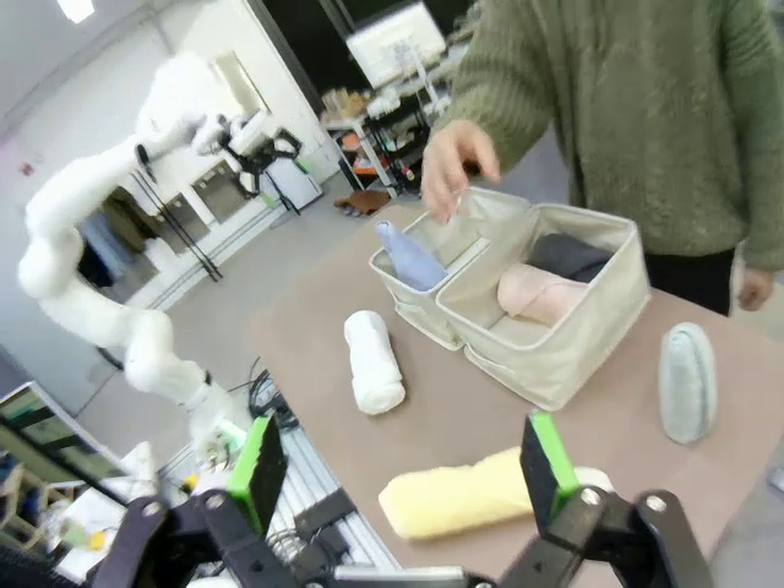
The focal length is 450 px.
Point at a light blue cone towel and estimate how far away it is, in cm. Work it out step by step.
Pixel: (410, 259)
Endpoints: (393, 267), (420, 242)
Size in pixels = sqrt((420 - 393)^2 + (267 - 242)^2) = 37 px
True size ≈ 7.2 cm
Depth = focal length * true size / size in pixels = 450 * 7.2 / 37 = 87.6 cm
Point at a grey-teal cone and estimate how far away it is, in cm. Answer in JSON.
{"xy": [686, 379], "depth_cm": 40.1}
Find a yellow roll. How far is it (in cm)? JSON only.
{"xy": [472, 495], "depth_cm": 50.0}
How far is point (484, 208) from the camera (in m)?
0.91
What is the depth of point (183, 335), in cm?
355.4
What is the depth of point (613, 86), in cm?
55.5
